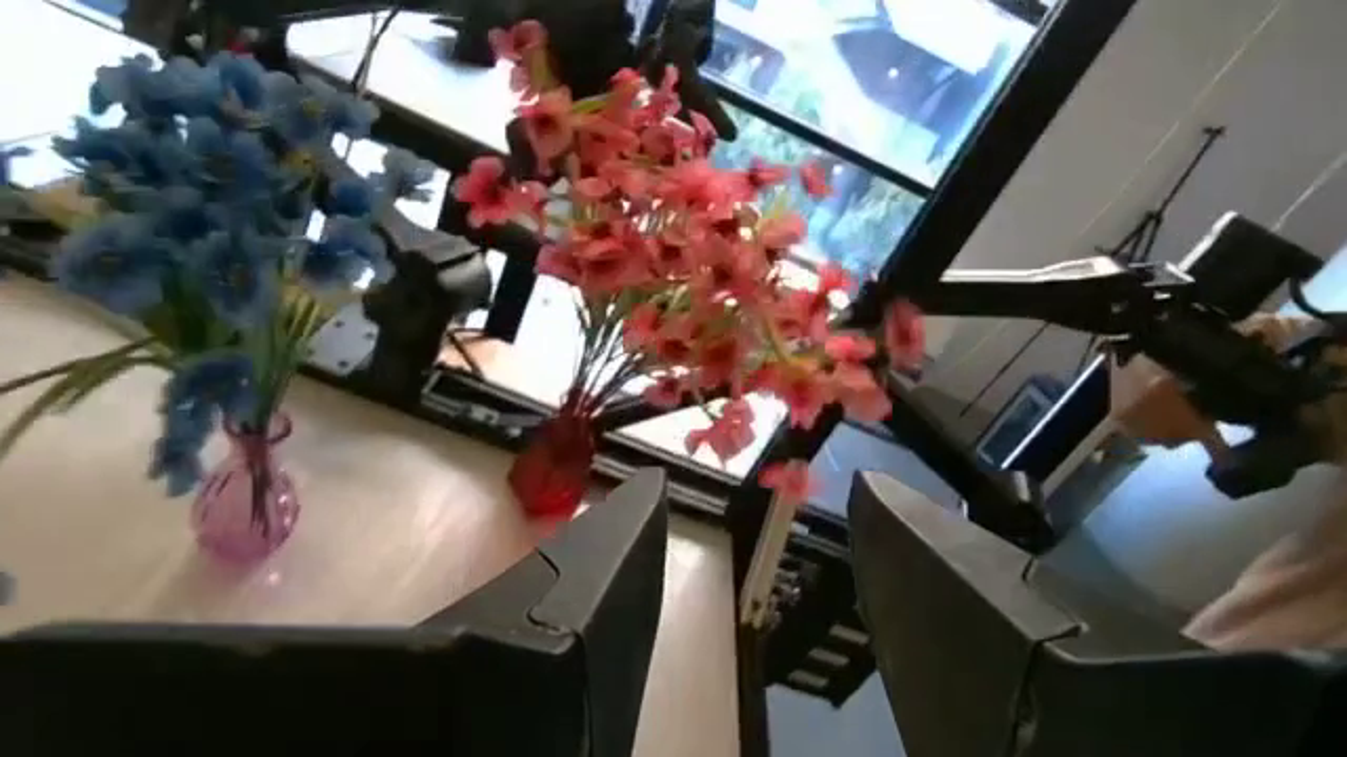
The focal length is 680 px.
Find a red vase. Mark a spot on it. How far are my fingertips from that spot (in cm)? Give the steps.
Where the fingertips would meet: at (743, 504), depth ≈ 11.0 cm
Red vase: at (550, 472), depth ≈ 60.0 cm
Ahead = object depth - fingertip depth = 60.0 - 11.0 = 49.0 cm
Right of the fingertips ≈ -12.4 cm
Down from the fingertips ≈ 5.7 cm
Distance = √(ahead² + right² + down²) = √(49.0² + (-12.4)² + 5.7²) = 50.9 cm
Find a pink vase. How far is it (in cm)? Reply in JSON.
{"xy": [245, 507], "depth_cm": 44.2}
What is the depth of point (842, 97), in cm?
249.6
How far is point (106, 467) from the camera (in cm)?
45.9
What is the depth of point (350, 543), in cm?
49.8
